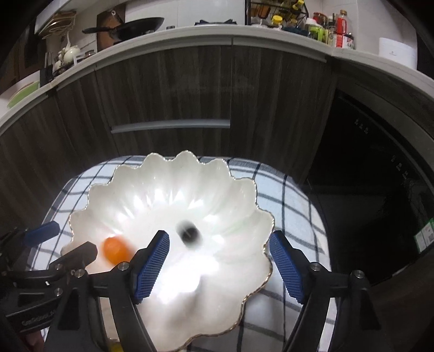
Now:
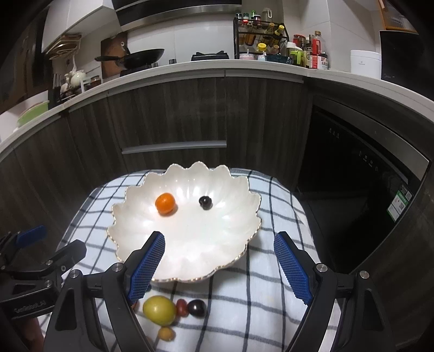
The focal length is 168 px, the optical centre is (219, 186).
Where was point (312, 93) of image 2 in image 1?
[336, 75]
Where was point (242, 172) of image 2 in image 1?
[246, 165]
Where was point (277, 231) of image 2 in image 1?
hidden
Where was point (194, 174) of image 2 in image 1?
[180, 169]
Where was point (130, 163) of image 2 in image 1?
[120, 142]
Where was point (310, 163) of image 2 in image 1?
[327, 155]
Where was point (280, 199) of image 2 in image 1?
[296, 212]
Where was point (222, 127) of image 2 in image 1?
[226, 105]
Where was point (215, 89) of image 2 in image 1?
[219, 59]
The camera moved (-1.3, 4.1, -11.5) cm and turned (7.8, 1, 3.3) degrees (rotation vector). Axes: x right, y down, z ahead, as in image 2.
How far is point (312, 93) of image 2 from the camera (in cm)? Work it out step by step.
Match in image 1: (336, 75)
Lens distortion: too large to triangulate
Depth ≈ 57.3 cm
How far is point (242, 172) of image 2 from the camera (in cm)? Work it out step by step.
Match in image 1: (246, 165)
Lens distortion: small
Without the rotation = (246, 165) rotated by (-7.8, -1, -3.3) degrees = (242, 187)
Shift in y = 187 - 172 = 15 px
Pixels from centre = 187 - 186 = 1 px
Depth = (focal length · move down - pixels from centre · move ahead) / shift = (168 · 4.1 - 1 · (-11.5)) / 15 = (688.8 - (-11.5)) / 15 = 700.3 / 15 = 46.7 cm
